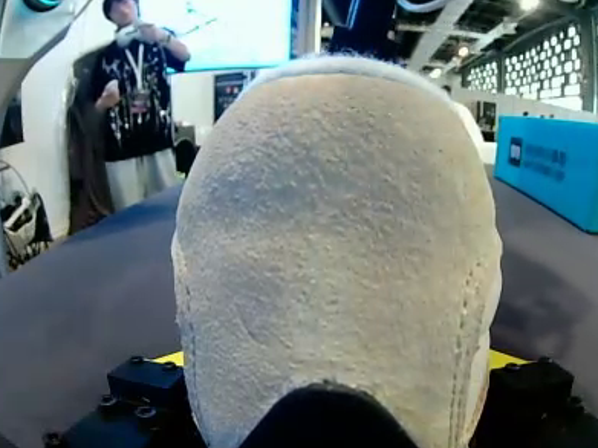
- the surface at (x=533, y=228) compared to the surface at (x=562, y=275), nearer: the surface at (x=562, y=275)
- estimated depth of the surface at (x=484, y=42): 5674 mm
- depth of the surface at (x=589, y=268): 206 mm
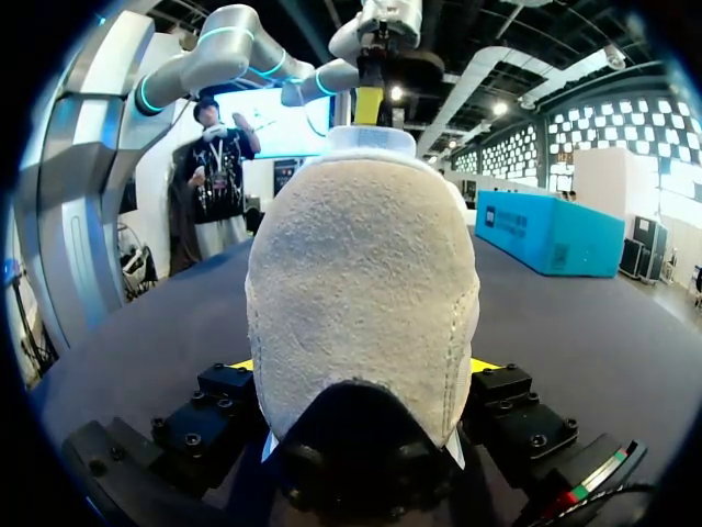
- the surface at (x=195, y=324) compared to the surface at (x=251, y=180), nearer: the surface at (x=195, y=324)
- estimated depth of the surface at (x=466, y=108): 5182 mm
- depth of the surface at (x=374, y=174): 56 mm
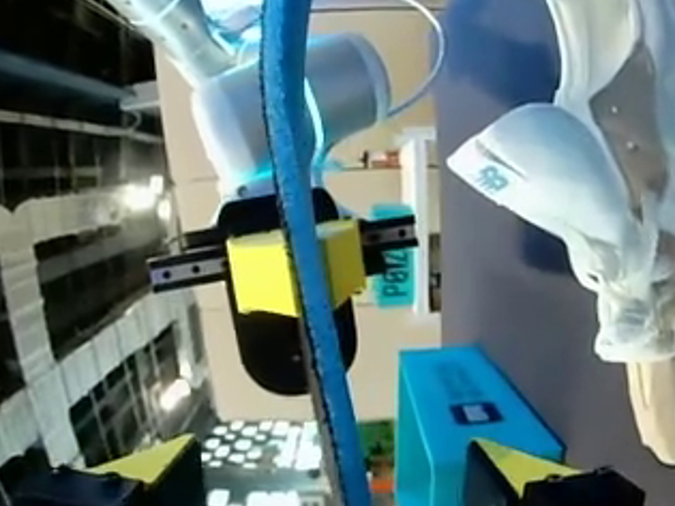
- the surface at (x=221, y=52) compared to the surface at (x=138, y=99), nearer: the surface at (x=221, y=52)
- estimated depth of the surface at (x=232, y=136): 357 mm
- depth of the surface at (x=669, y=427): 162 mm
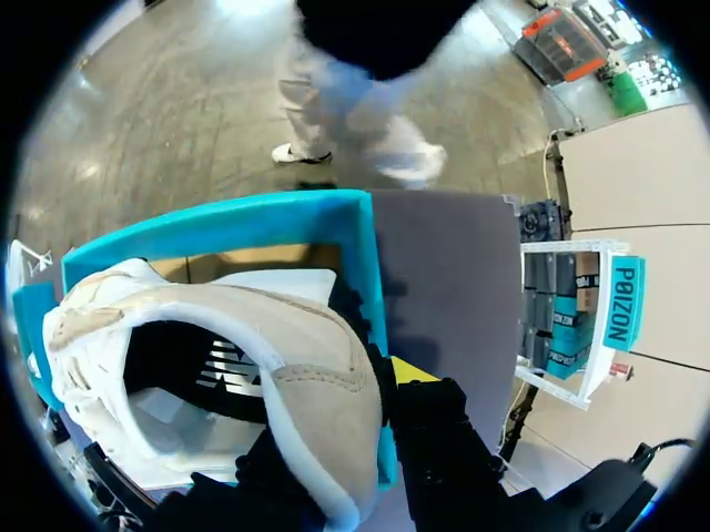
- the surface at (x=188, y=246) compared to the surface at (x=526, y=177), nearer: the surface at (x=188, y=246)
- estimated depth of the surface at (x=200, y=259): 243 mm
- depth of the surface at (x=222, y=266): 251 mm
